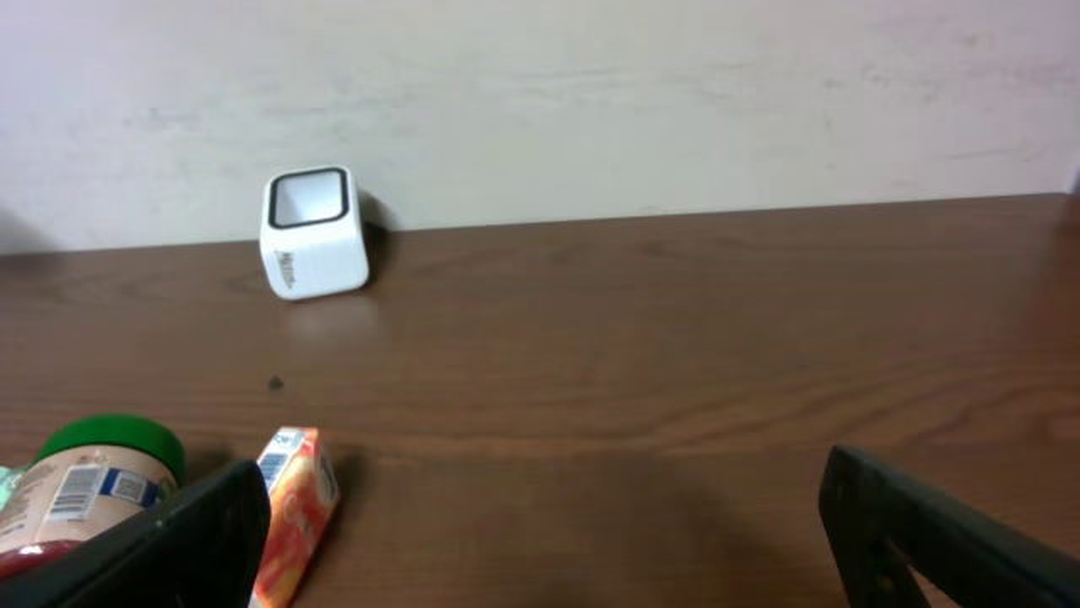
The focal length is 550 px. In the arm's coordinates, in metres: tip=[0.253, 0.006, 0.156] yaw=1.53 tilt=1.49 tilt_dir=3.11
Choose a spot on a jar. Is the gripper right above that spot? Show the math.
Jar: at (107, 470)
Spot straight below the gripper: below the image
Offset right in the image ≈ -0.206 m
Offset up in the image ≈ 0.112 m
Image right, in the arm's axes = (cos(yaw), sin(yaw)) = (cos(1.53), sin(1.53)) = (0.041, 0.999)
Image up, in the arm's axes = (-sin(yaw), cos(yaw)) = (-0.999, 0.041)
Move = offset right * image right + offset up * image up = -0.206 * (0.041, 0.999) + 0.112 * (-0.999, 0.041) = (-0.120, -0.201) m
Target = tip + move = (0.253, 0.006) + (-0.120, -0.201) = (0.133, -0.195) m
Length of the move = sqrt((-0.120)^2 + (-0.201)^2) = 0.234 m
Lined up (within 0.02 m)? 0.234 >= 0.02, so no
